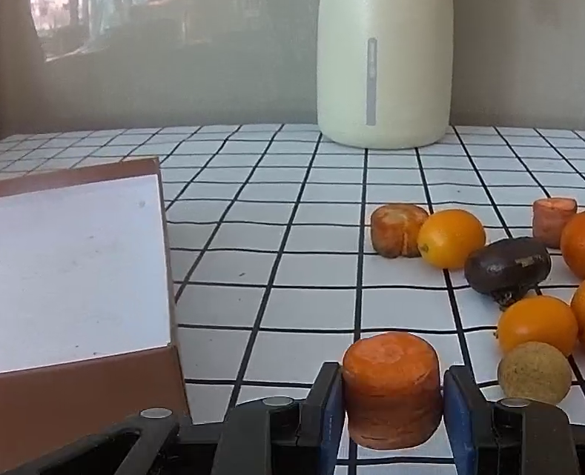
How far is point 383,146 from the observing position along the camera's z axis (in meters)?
0.501

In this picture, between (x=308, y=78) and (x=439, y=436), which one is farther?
(x=308, y=78)

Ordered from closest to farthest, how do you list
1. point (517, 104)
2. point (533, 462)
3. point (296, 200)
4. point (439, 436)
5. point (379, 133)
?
point (533, 462) → point (439, 436) → point (296, 200) → point (379, 133) → point (517, 104)

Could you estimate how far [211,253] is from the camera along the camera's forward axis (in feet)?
1.081

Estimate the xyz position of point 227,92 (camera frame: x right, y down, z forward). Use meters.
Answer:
(-0.080, -0.170, 0.644)

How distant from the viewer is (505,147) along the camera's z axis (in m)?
0.508

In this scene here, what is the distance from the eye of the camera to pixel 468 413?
4.09 inches

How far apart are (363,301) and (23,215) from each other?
228 mm

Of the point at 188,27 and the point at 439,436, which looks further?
the point at 188,27

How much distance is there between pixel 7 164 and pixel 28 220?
25.9 centimetres

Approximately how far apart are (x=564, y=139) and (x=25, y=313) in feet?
1.709

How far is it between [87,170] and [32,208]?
0.045m

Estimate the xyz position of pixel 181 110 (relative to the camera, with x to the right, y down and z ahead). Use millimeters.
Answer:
(-139, -153, 661)

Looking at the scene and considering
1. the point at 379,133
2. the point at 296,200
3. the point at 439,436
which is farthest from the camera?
the point at 379,133

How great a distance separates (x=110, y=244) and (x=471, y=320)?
0.727 ft

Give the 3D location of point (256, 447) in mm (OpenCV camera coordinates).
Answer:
(-7, 34, 85)

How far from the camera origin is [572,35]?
1.802 ft

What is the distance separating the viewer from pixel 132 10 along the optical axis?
2.037 ft

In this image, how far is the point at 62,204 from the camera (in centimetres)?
34.0

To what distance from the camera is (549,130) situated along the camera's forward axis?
0.564m

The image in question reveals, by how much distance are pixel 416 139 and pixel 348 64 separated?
0.095 metres

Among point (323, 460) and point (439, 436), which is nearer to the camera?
point (323, 460)

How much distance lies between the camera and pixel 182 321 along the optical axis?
10.37 inches
